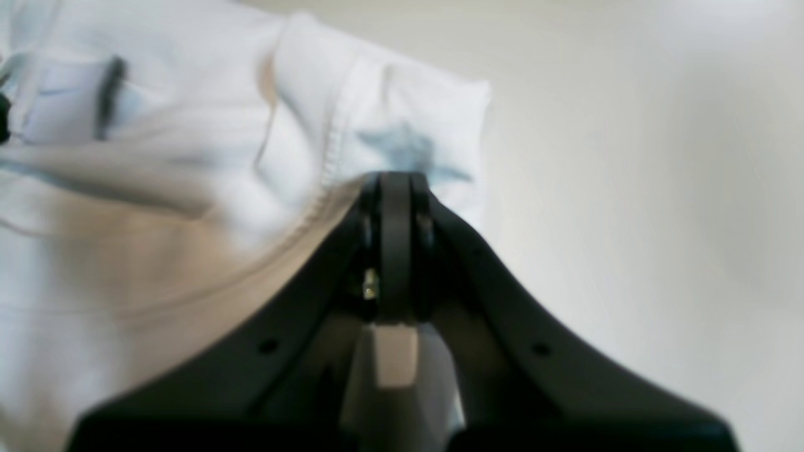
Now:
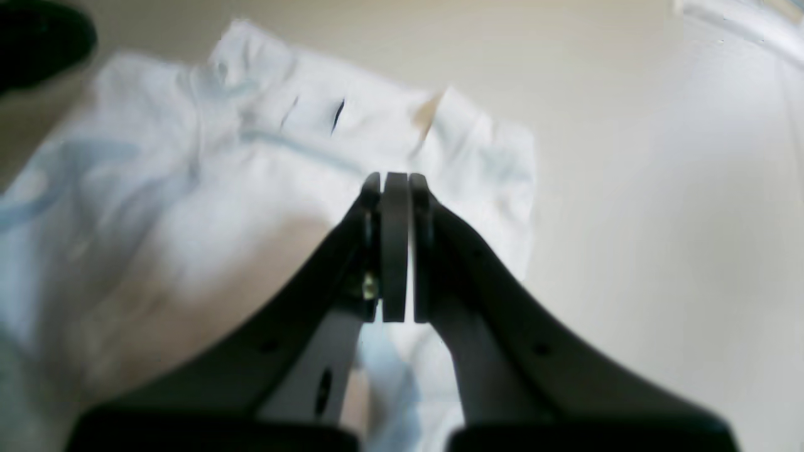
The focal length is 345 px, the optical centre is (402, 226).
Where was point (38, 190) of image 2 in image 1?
out of view
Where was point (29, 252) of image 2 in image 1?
out of view
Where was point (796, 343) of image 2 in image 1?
out of view
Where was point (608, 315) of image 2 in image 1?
hidden
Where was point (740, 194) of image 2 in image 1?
[798, 136]
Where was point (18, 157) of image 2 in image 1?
out of view
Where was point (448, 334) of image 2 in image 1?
on the gripper
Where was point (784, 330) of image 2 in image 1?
out of view
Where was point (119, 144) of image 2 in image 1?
out of view
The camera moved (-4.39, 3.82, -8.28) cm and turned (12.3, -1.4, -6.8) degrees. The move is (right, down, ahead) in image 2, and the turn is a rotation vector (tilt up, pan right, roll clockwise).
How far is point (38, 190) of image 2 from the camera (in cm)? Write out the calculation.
In image 1: out of view, so can't triangulate
Depth by eye ≈ 18.4 cm
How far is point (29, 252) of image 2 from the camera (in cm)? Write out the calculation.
In image 1: out of view, so can't triangulate
Depth by eye ≈ 17.0 cm
